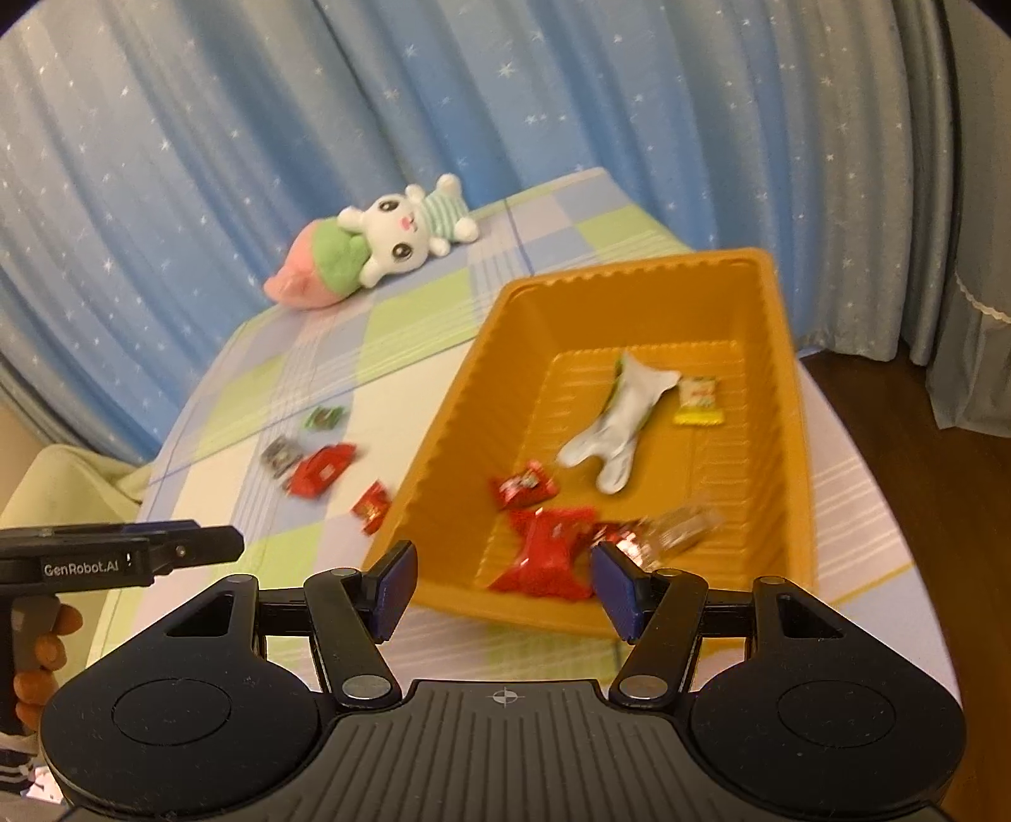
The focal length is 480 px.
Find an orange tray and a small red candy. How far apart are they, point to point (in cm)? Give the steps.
Orange tray: pixel (531, 384), depth ≈ 37.0 cm
Small red candy: pixel (531, 486), depth ≈ 29.9 cm
Offset across the image ≈ 7.3 cm
Depth offset = 37.0 - 29.9 = 7.1 cm
Straight-line distance = √(offset across the image² + depth offset²) = √(7.3² + 7.1²) = 10.2 cm
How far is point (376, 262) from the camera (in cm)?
64.0
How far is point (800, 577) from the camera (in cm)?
14.7
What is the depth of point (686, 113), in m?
0.712
